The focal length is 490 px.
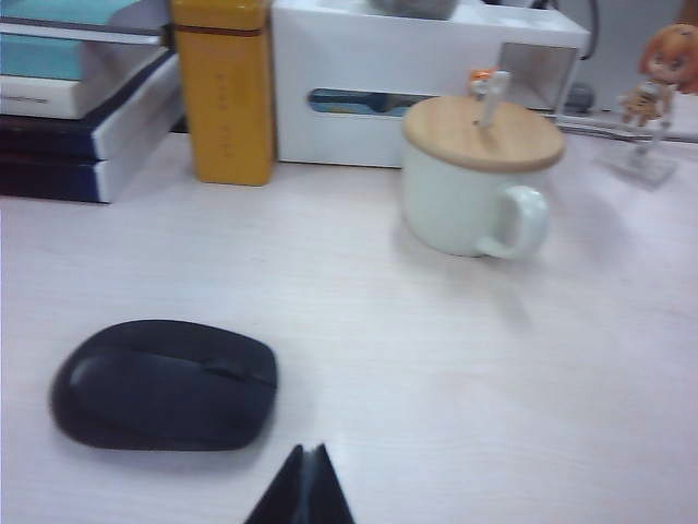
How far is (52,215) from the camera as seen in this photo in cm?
34.8

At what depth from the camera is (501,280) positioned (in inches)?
12.82

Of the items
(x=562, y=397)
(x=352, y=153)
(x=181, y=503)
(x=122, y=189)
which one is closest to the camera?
(x=181, y=503)

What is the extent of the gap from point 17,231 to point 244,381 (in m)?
0.219

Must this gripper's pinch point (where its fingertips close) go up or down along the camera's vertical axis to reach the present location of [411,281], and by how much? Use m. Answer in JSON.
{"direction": "up", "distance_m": 0.024}

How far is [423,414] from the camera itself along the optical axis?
0.786 feet

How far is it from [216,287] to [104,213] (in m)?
0.119

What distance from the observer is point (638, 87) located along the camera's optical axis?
1.418ft

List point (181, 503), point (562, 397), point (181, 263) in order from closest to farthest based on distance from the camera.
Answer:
point (181, 503)
point (562, 397)
point (181, 263)

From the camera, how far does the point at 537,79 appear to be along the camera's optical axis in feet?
1.257

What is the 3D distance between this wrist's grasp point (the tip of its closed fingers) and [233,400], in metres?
0.126

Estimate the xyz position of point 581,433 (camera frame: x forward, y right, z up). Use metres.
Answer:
(0.237, 0.108, -0.083)

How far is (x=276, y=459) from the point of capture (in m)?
0.216

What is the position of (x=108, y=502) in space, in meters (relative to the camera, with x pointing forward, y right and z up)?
(0.197, -0.098, -0.096)

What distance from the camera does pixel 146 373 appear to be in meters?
0.211

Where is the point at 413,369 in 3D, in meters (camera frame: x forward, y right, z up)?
(0.261, 0.031, -0.057)

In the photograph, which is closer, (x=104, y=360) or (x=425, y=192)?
(x=104, y=360)

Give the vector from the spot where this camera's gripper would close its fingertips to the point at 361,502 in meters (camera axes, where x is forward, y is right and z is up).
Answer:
(0.108, 0.011, -0.062)

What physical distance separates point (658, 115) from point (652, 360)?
256 millimetres

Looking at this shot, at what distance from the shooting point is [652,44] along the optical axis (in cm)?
42.2

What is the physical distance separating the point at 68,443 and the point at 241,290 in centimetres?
11.8

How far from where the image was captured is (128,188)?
38.2 cm

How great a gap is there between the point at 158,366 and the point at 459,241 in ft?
0.665

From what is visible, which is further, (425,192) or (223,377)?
(425,192)

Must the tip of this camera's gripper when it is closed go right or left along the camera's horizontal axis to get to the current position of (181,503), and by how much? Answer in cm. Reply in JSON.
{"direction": "left", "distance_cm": 6.0}

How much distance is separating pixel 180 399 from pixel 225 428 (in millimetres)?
22

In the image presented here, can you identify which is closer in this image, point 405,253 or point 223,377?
point 223,377
